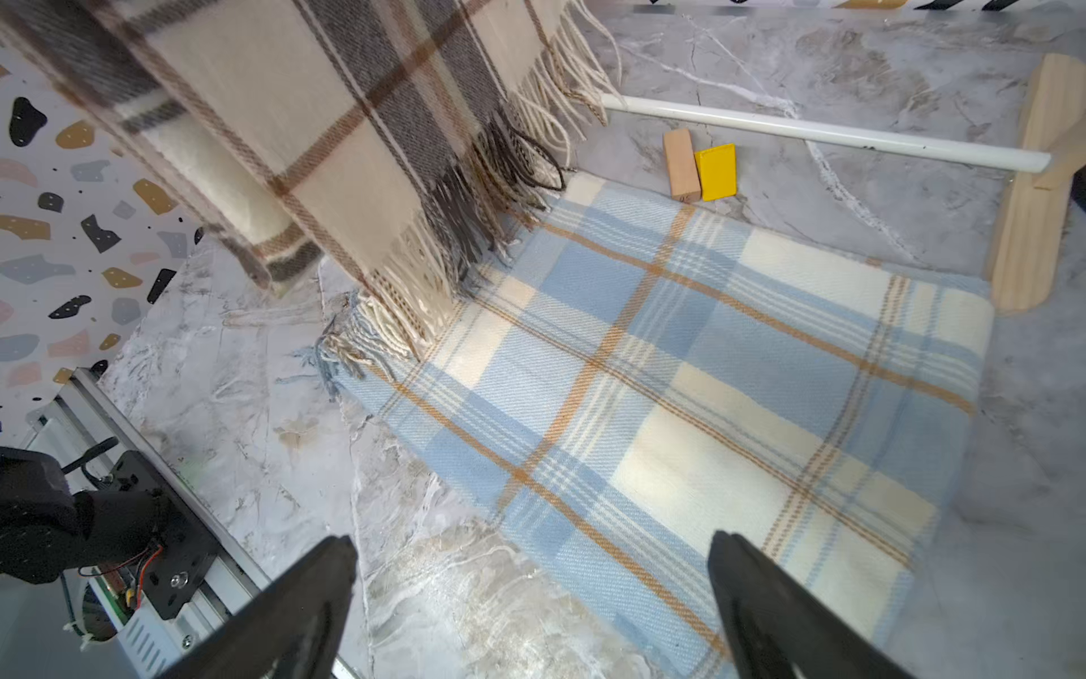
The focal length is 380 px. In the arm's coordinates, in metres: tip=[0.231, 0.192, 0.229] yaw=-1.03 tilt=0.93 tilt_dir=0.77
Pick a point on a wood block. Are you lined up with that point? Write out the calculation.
Wood block: pixel (676, 140)
Spot straight below the gripper: (619, 536)
Gap right in the picture ≈ 0.082 m
Gap up in the picture ≈ 0.325 m
Picture right, in the arm's axes = (cos(yaw), sin(yaw)) = (cos(-1.03), sin(-1.03)) = (0.515, -0.857)
Picture up, in the arm's axes = (-sin(yaw), cos(yaw)) = (0.857, 0.515)
Move = gap right × picture right + gap up × picture up = 0.082 × (0.515, -0.857) + 0.325 × (0.857, 0.515) = (0.321, 0.097) m
Goal = tip + move = (0.231, 0.192) + (0.321, 0.097) = (0.552, 0.289) m
Distance to move = √(0.321² + 0.097²) = 0.335 m
Lined up (within 0.02 m)? 0.335 ≥ 0.02, so no
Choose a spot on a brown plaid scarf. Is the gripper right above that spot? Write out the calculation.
Brown plaid scarf: pixel (348, 128)
Spot straight below the gripper: (619, 536)
Gap right in the picture ≈ -0.142 m
Gap up in the picture ≈ 0.228 m
Picture right, in the arm's axes = (cos(yaw), sin(yaw)) = (cos(-1.03), sin(-1.03)) = (0.515, -0.857)
Picture up, in the arm's axes = (-sin(yaw), cos(yaw)) = (0.857, 0.515)
Move = gap right × picture right + gap up × picture up = -0.142 × (0.515, -0.857) + 0.228 × (0.857, 0.515) = (0.122, 0.239) m
Goal = tip + move = (0.231, 0.192) + (0.122, 0.239) = (0.353, 0.431) m
Distance to move = √(0.122² + 0.239²) = 0.268 m
Lined up (within 0.02 m)? 0.268 ≥ 0.02, so no
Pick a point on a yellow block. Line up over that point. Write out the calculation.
Yellow block: pixel (714, 161)
Spot straight below the gripper: (619, 536)
Gap right in the picture ≈ 0.109 m
Gap up in the picture ≈ 0.284 m
Picture right, in the arm's axes = (cos(yaw), sin(yaw)) = (cos(-1.03), sin(-1.03)) = (0.515, -0.857)
Picture up, in the arm's axes = (-sin(yaw), cos(yaw)) = (0.857, 0.515)
Move = gap right × picture right + gap up × picture up = 0.109 × (0.515, -0.857) + 0.284 × (0.857, 0.515) = (0.300, 0.053) m
Goal = tip + move = (0.231, 0.192) + (0.300, 0.053) = (0.531, 0.245) m
Distance to move = √(0.300² + 0.053²) = 0.305 m
Lined up before the move (within 0.02 m)? 0.305 ≥ 0.02, so no
